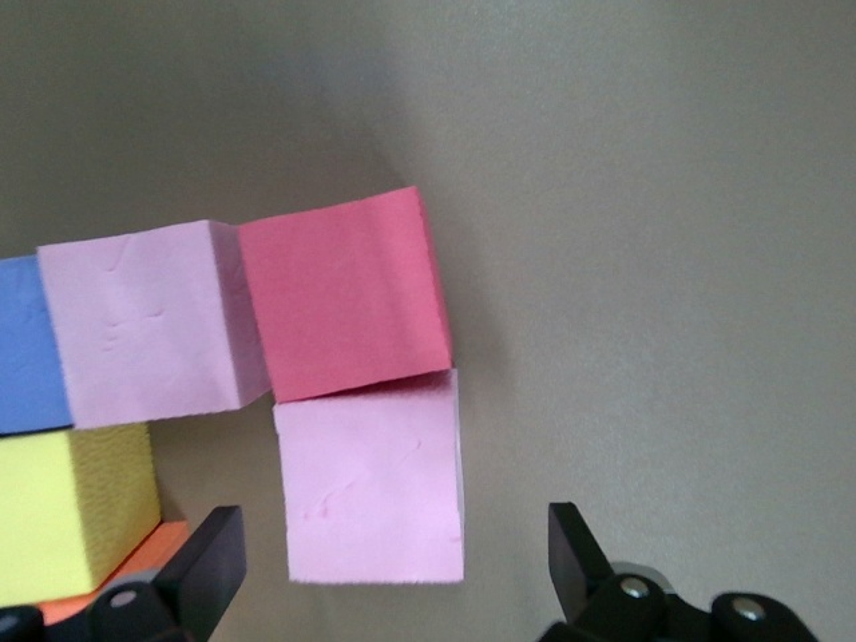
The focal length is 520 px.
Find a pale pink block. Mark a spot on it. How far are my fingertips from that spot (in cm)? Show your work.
Where the fingertips would meet: pixel (397, 511), depth ≈ 16.4 cm
Pale pink block: pixel (153, 317), depth ≈ 16.2 cm
Forward = object depth − fingertip depth = 16.2 − 16.4 = -0.2 cm
Right of the fingertips ≈ -7.7 cm
Down from the fingertips ≈ -6.1 cm
Total distance = √(forward² + right² + down²) = √((-0.2)² + (-7.7)² + (-6.1)²) = 9.8 cm
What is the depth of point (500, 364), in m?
0.221
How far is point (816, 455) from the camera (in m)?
0.218
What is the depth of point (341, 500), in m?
0.166
